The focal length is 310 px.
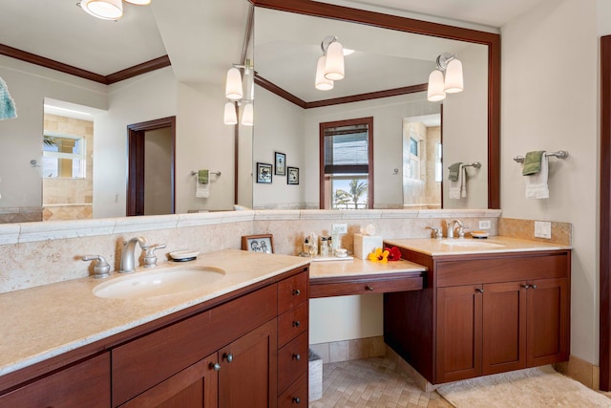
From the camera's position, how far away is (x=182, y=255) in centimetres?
148

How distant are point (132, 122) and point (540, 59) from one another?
107 inches

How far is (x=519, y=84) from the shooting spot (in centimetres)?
241

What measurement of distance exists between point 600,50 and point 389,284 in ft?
6.33

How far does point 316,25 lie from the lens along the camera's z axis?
2.21 m

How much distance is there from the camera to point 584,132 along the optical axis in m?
1.96

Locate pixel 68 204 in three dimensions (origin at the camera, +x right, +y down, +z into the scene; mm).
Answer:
(-896, 4, 1170)

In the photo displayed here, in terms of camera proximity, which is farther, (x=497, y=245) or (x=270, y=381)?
(x=497, y=245)

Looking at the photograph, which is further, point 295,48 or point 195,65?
point 295,48

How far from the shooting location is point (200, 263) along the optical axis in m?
1.47

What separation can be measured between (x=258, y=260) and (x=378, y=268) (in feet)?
2.51

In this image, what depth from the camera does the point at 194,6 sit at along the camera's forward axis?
1.71 m

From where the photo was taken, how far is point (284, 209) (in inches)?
85.8

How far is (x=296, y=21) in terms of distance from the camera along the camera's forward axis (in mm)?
2170

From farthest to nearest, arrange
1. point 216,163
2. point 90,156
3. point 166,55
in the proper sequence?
point 216,163 → point 166,55 → point 90,156

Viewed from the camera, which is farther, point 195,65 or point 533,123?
point 533,123

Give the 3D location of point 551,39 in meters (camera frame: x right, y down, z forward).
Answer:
(1.73, -1.16, 2.18)

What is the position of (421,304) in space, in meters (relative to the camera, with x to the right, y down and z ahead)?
(0.72, 0.62, 1.92)

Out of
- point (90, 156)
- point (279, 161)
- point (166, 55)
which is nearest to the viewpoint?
point (90, 156)

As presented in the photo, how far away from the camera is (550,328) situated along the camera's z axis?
2027 millimetres

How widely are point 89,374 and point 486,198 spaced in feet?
9.14

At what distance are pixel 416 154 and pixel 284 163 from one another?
3.48ft

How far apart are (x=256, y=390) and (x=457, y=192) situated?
2.13 metres
